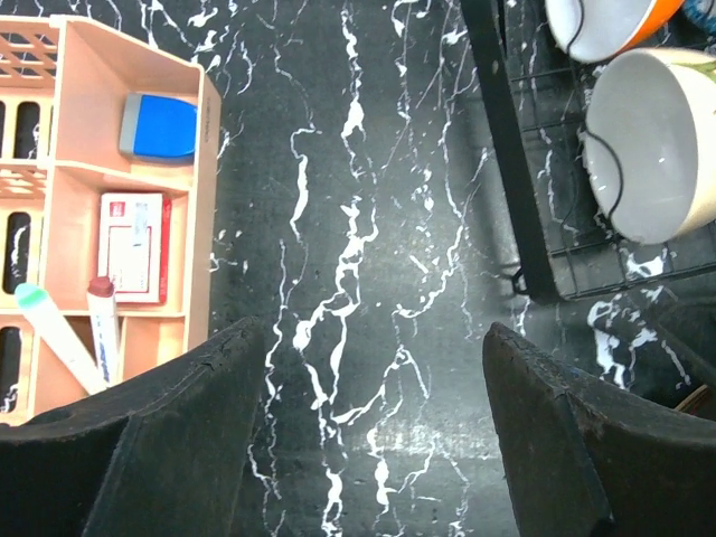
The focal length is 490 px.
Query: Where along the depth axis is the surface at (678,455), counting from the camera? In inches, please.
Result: 2.0 in
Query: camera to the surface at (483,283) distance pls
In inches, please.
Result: 13.7 in
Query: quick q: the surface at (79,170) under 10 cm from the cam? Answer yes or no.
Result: no
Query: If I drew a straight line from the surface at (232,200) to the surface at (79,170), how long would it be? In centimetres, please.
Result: 10.3 cm
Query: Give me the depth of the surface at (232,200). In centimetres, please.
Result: 35.3 cm
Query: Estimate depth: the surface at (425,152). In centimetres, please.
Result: 35.7 cm
